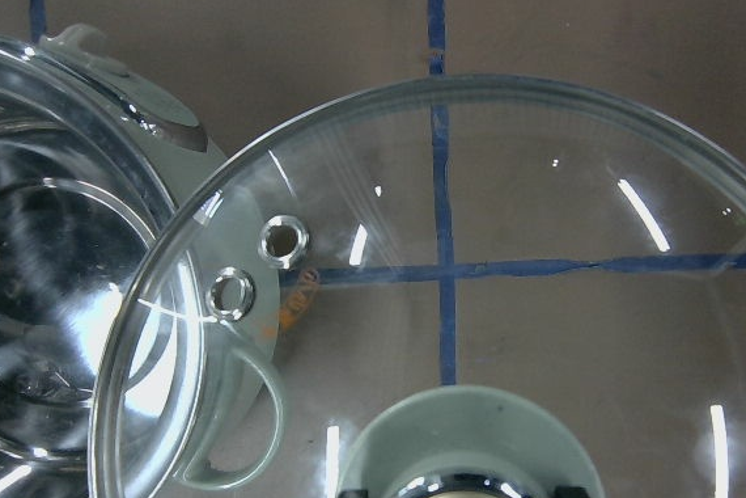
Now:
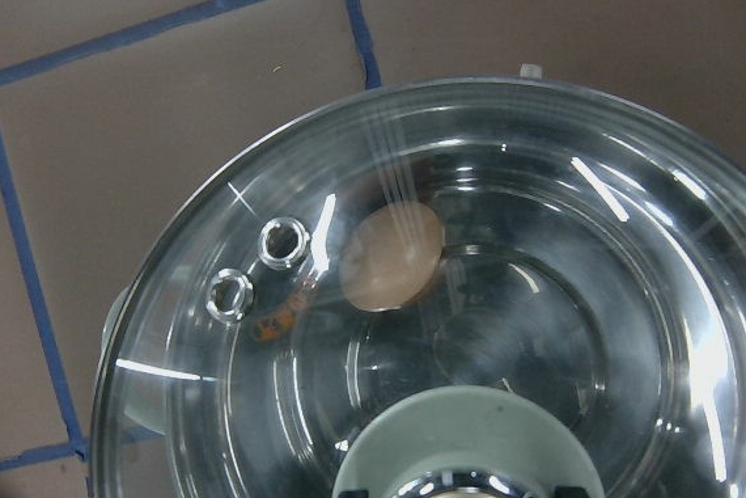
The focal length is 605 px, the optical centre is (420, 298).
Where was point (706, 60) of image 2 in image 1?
[334, 59]
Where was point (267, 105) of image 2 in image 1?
out of view
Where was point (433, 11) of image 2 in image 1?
out of view
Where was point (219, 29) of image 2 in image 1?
out of view
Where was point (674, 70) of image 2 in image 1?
[306, 61]
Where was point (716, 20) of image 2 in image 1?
[349, 23]
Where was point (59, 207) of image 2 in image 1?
out of view
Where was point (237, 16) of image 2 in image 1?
out of view
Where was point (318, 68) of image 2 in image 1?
out of view
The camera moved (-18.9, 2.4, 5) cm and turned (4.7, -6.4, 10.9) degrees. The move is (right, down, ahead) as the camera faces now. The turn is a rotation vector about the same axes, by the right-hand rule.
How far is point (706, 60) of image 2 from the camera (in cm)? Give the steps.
In image 1: (334, 59)
Lens distortion: small
With the camera's turn undone = (334, 59) rotated by (-4.7, 6.4, -10.9) degrees = (366, 130)
Disparity in x = 366 - 706 = -340 px
Pixels from centre = 366 - 420 = -54 px
Depth = (focal length * move right - pixels from centre * move ahead) / disparity = (605 * (-18.9) - (-54) * 5) / (-340) = (-11434.5 - (-270)) / (-340) = -11164.5 / (-340) = 32.8 cm
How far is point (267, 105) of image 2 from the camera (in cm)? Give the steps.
In image 1: out of view, so can't triangulate
Depth: about 35.8 cm
